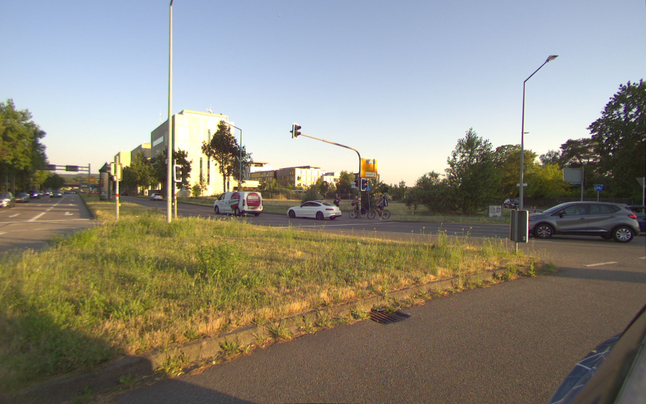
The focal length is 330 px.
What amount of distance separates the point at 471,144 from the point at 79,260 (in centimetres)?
3120

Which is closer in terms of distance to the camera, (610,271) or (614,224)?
(610,271)

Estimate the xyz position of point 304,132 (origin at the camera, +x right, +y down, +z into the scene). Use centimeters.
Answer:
(-93, -424, 2260)

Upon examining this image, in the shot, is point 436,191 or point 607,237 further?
point 436,191

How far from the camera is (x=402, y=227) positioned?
17.7 metres

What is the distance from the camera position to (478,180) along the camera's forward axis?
30.0 meters

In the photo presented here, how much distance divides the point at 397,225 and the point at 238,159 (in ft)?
104

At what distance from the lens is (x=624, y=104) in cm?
5274

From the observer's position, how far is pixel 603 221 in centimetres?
1318

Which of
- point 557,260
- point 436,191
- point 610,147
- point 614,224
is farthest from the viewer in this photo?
point 610,147

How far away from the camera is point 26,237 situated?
1171 cm

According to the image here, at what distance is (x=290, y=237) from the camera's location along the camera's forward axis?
31.2ft

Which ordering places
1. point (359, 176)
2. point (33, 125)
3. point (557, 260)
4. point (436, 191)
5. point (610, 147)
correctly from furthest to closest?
point (610, 147)
point (33, 125)
point (436, 191)
point (359, 176)
point (557, 260)

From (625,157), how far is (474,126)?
37047mm

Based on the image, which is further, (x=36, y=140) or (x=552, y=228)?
(x=36, y=140)

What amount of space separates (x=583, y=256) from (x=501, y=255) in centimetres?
314

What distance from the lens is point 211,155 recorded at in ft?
142

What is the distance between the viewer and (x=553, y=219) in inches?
543

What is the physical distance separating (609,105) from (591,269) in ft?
211

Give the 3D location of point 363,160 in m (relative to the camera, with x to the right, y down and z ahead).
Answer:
(3.54, -2.85, 26.17)

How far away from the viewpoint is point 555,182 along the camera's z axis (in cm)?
6514

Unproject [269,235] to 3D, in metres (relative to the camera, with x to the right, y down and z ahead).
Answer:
(-1.52, 1.10, 10.30)

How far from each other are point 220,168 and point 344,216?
70.6 feet
